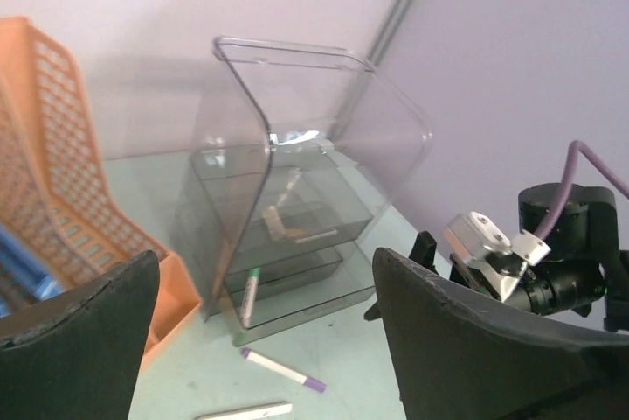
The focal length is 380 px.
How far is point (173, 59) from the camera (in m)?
0.636
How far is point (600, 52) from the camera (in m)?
0.596
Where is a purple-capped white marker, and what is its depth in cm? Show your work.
Location: (311, 382)
Opposite edges: (241, 351), (325, 389)
Size in the image = √((325 - 241)² + (389 - 351)²) = 92 px
Physical size ≈ 12.7 cm
Depth = focal length · physical size / size in the image = 380 · 12.7 / 92 = 52.5 cm
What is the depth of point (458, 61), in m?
0.762
